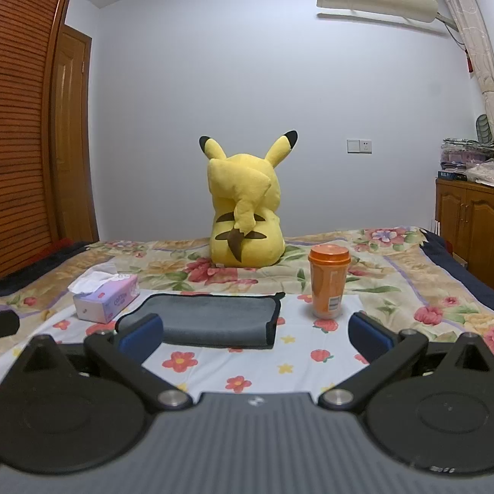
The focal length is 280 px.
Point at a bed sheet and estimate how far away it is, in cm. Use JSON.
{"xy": [402, 288], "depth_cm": 65.3}
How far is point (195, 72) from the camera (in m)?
1.617
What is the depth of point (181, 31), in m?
1.520
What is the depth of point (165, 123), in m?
1.738
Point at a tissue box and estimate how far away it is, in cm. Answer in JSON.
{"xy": [100, 306], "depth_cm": 50.6}
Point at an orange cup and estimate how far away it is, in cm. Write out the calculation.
Pixel: (330, 259)
Edges: (311, 282), (345, 280)
Apparent span = sqrt((345 - 311)^2 + (282 - 280)^2) = 34 px
Physical span: about 6.5 cm
Distance from the camera = focal length * physical span / apparent span = 280 * 6.5 / 34 = 53.5 cm
